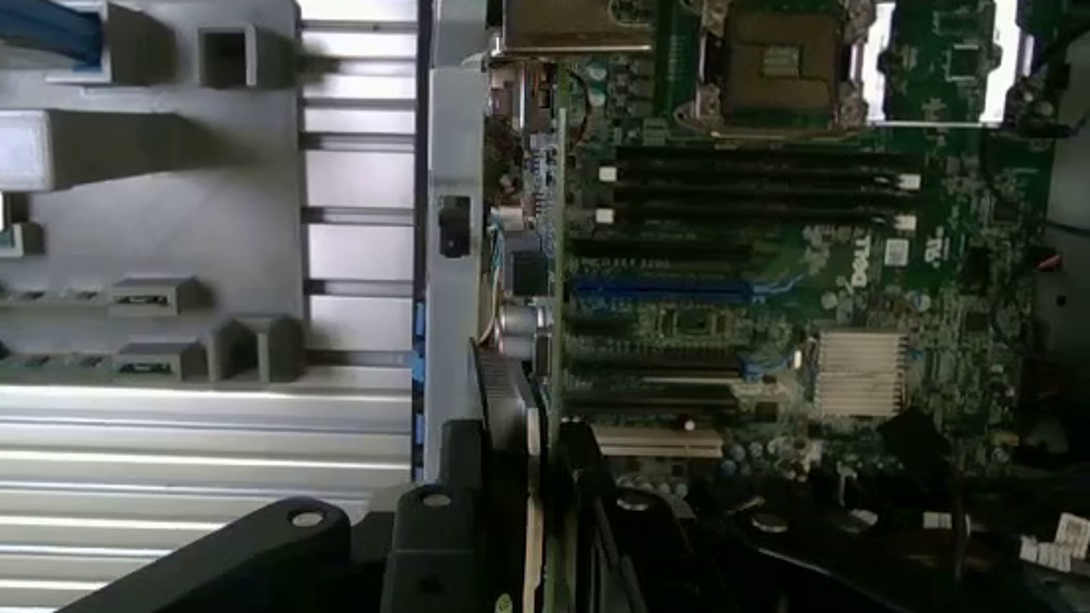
### A hand reaching in from which edge of the photo is less likely to knock the finned silver heatsink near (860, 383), right or left?
(1) left
(2) right
(1)

### If the motherboard near (785, 123) were shoved to the left across the picture, would it head toward the edge or the middle?
(1) the edge
(2) the middle
(2)

### If I flick the motherboard near (785, 123) sideways toward whichever left-or-right border of the image is farthest, does it go left or right?
(1) left
(2) right
(1)

